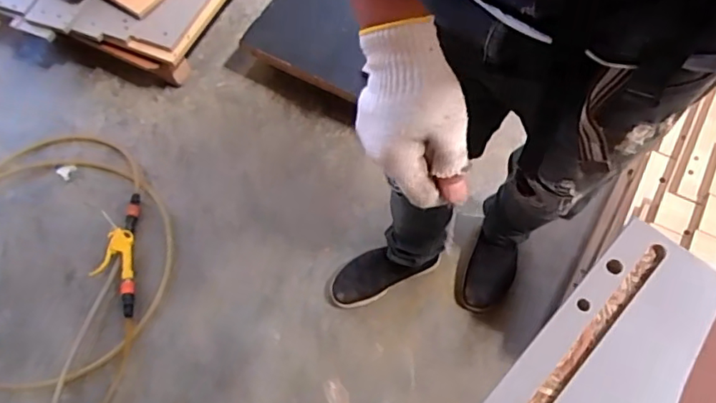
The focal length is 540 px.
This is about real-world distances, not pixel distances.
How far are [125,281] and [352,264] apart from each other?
485 millimetres

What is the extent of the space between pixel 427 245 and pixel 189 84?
0.798m

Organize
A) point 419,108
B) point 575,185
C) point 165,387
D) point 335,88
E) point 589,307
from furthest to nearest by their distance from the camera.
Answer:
1. point 335,88
2. point 165,387
3. point 575,185
4. point 419,108
5. point 589,307

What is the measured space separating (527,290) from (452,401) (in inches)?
10.64

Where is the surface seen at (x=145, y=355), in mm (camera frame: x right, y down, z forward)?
(-427, 309, 1078)

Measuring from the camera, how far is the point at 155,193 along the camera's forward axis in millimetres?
1234

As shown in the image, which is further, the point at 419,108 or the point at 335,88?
the point at 335,88

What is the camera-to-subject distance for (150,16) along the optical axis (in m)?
1.283

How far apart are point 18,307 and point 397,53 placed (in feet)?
3.623

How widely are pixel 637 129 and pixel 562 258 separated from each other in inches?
23.84

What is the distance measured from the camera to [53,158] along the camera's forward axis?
1.278 m

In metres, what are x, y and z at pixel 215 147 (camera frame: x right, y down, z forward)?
(-0.344, -0.131, 1.296)

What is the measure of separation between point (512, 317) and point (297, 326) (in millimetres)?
439

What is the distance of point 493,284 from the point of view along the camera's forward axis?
3.631ft

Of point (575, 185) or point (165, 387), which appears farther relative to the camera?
point (165, 387)

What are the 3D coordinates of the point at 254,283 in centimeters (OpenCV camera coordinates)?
(-22.3, 17.7, 115.5)

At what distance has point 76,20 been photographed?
4.214 feet

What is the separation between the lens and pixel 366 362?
107.8cm

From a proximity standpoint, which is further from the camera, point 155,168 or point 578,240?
point 155,168

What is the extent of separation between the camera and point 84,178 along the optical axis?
1.269 meters

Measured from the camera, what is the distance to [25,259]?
1.186 metres

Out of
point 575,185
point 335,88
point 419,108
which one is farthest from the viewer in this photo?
point 335,88

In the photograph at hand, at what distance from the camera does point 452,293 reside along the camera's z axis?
3.726 ft
